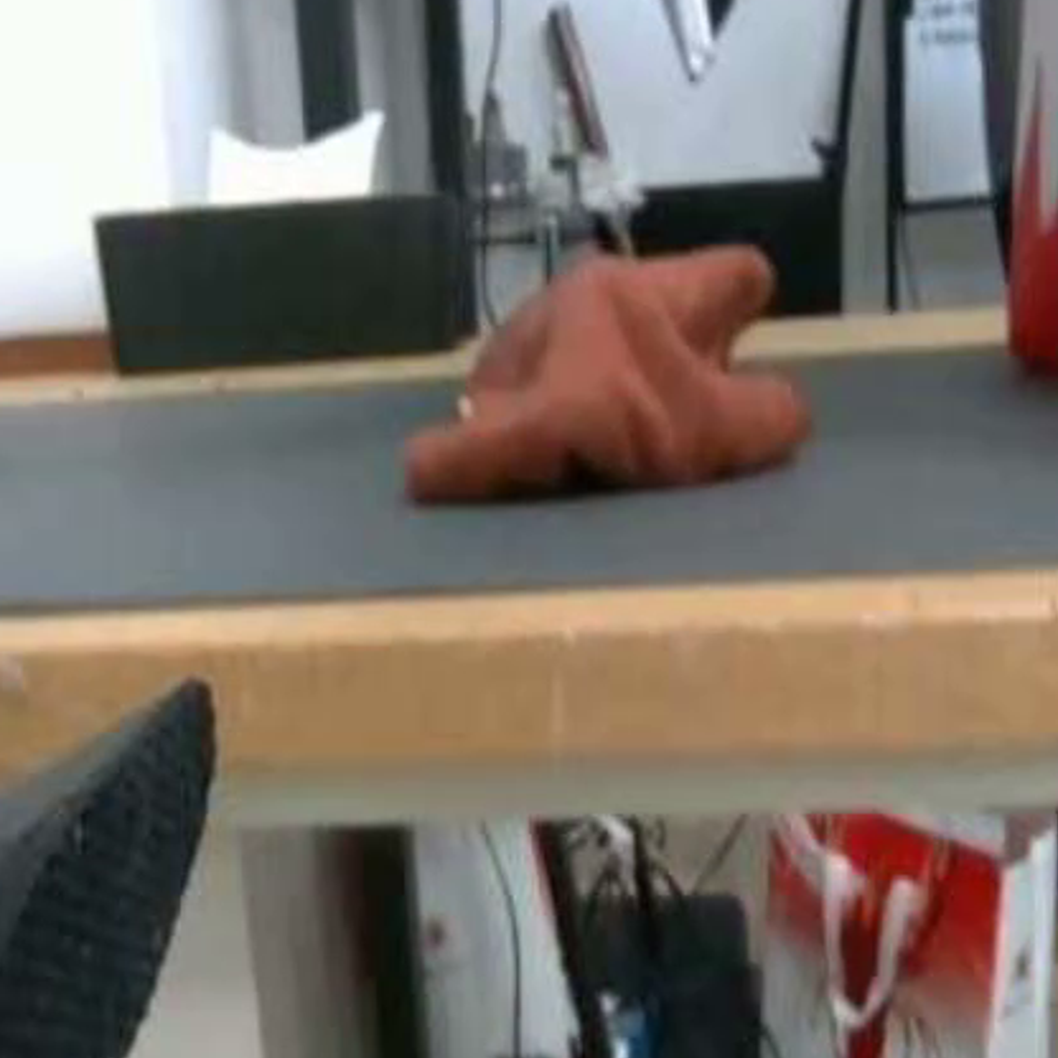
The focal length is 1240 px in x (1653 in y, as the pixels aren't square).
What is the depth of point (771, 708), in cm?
25.5
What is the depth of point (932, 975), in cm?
132.9
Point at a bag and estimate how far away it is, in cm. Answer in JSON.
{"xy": [909, 921], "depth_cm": 133.9}
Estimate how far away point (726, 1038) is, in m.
1.440
